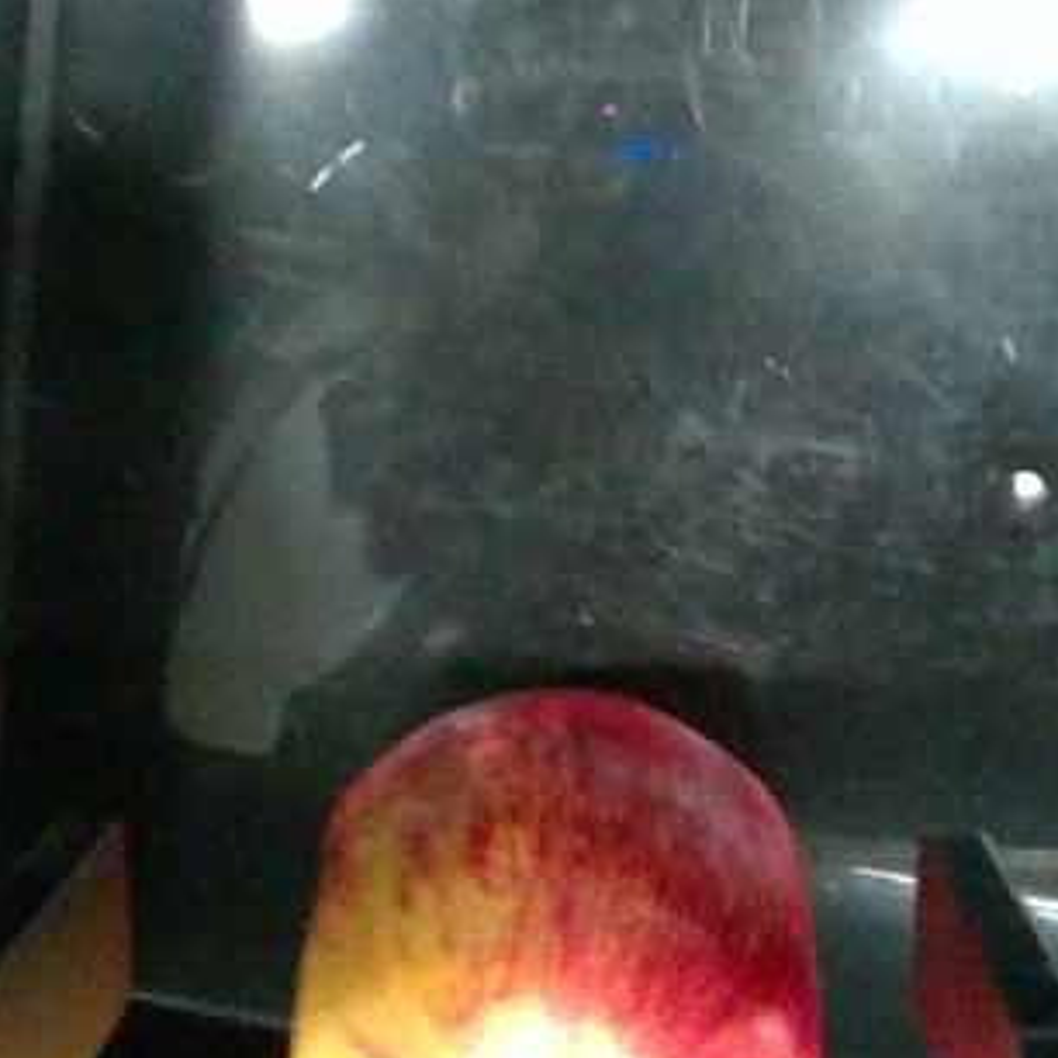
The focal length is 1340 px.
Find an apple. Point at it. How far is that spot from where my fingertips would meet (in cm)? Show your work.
Where the fingertips would meet: at (521, 901), depth: about 16.4 cm
Apple: at (561, 952), depth: about 14.2 cm
Forward = object depth - fingertip depth = 14.2 - 16.4 = -2.2 cm
Right of the fingertips: about 0.6 cm
Down from the fingertips: about -0.3 cm
Distance = sqrt(forward^2 + right^2 + down^2) = sqrt((-2.2)^2 + 0.6^2 + (-0.3)^2) = 2.3 cm
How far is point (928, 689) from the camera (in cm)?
20.0
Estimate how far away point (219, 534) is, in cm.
20.3
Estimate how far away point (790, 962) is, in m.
0.153
